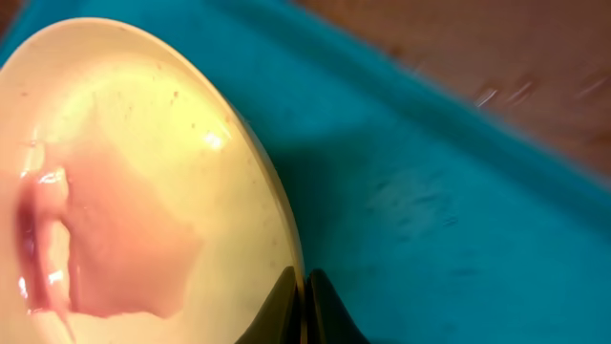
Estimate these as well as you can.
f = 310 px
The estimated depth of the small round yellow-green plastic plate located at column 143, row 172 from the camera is 12 centimeters.
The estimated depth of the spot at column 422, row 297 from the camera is 15 centimeters.
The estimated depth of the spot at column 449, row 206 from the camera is 15 centimeters.
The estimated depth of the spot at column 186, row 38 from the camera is 17 centimeters.
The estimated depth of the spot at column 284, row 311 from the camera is 7 centimeters.
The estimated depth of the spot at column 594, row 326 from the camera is 14 centimeters.
